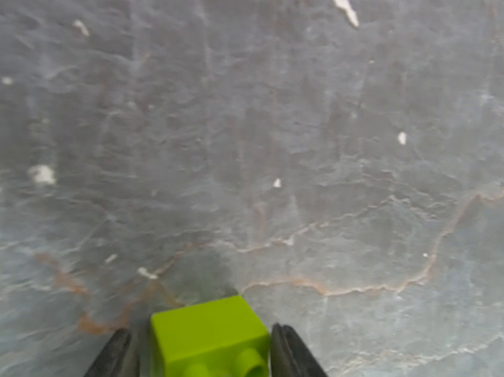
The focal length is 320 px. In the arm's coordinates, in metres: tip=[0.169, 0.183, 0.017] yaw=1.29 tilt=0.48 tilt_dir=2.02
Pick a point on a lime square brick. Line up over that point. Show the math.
Lime square brick: pixel (209, 339)
Going straight down, the gripper lands at: (206, 343)
Offset right in the image ≈ -0.002 m
Offset up in the image ≈ 0.007 m
Image right, in the arm's axes = (cos(yaw), sin(yaw)) = (cos(1.29), sin(1.29)) = (0.277, 0.961)
Image up, in the arm's axes = (-sin(yaw), cos(yaw)) = (-0.961, 0.277)
Move = offset right * image right + offset up * image up = -0.002 * (0.277, 0.961) + 0.007 * (-0.961, 0.277) = (-0.007, 0.000) m
New position = tip + move = (0.169, 0.183) + (-0.007, 0.000) = (0.162, 0.183) m
Length of the move = sqrt((-0.007)^2 + 0.000^2) = 0.007 m
Lined up before moving (within 0.02 m)? 0.007 < 0.02, so yes
